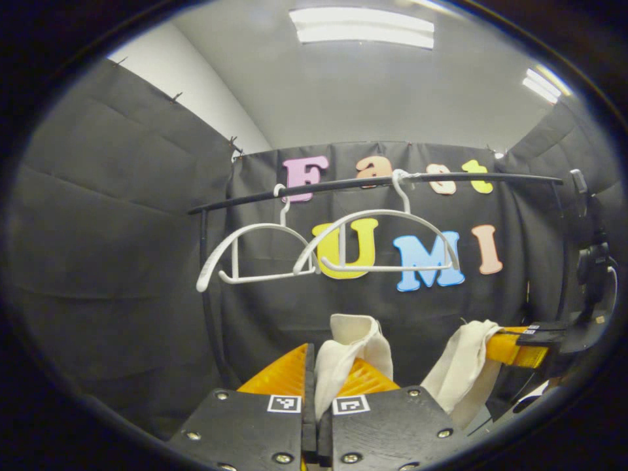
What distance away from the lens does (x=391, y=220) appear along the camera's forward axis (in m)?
1.01

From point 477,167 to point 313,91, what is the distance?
2.25 m

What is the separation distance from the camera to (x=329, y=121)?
8.633 ft

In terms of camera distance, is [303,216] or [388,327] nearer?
[388,327]

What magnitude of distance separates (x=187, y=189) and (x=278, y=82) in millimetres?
2259

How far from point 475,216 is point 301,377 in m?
1.21

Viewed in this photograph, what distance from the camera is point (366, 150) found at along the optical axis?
3.940 feet

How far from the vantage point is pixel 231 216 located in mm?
1144

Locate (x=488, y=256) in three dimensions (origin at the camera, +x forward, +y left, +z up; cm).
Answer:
(81.6, -92.2, -12.0)

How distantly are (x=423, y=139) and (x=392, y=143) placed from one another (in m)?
1.93

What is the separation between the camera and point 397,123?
2364 millimetres

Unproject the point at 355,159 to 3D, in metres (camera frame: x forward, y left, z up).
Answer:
(1.190, -0.254, 0.528)

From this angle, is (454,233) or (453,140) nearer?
(454,233)

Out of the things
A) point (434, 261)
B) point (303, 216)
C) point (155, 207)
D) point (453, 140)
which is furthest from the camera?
point (453, 140)

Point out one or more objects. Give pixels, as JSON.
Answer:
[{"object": "black rail", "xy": [356, 184]}, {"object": "cream garment", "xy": [349, 353]}]

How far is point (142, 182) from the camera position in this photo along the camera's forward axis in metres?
0.66

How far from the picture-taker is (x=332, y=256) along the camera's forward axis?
3.249 feet

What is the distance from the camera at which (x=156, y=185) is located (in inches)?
28.96
